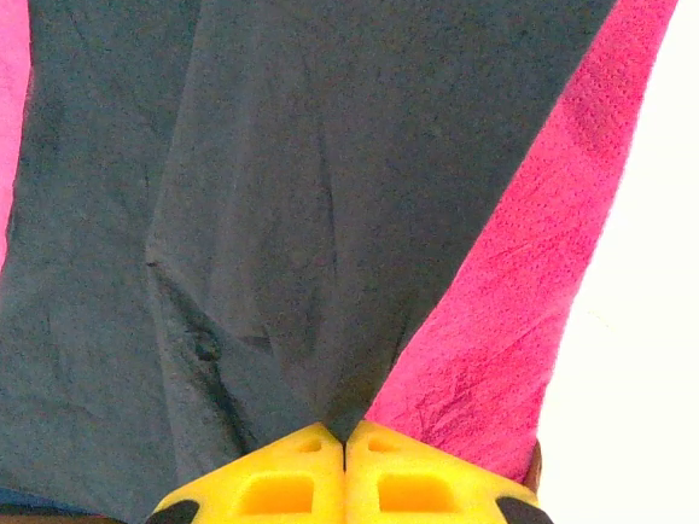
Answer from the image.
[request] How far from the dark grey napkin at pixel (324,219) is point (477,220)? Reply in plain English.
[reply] Close to 4.3 centimetres.
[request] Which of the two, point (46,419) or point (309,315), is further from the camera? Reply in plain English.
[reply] Point (46,419) sits farther back.
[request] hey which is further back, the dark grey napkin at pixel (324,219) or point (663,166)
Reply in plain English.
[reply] Point (663,166) is deeper.
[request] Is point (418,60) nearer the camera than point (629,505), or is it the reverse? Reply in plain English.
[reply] Pretty sure it's point (418,60).
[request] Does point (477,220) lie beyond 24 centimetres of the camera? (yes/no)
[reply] No.
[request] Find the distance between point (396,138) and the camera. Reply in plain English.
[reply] Looks like 13.1 centimetres.
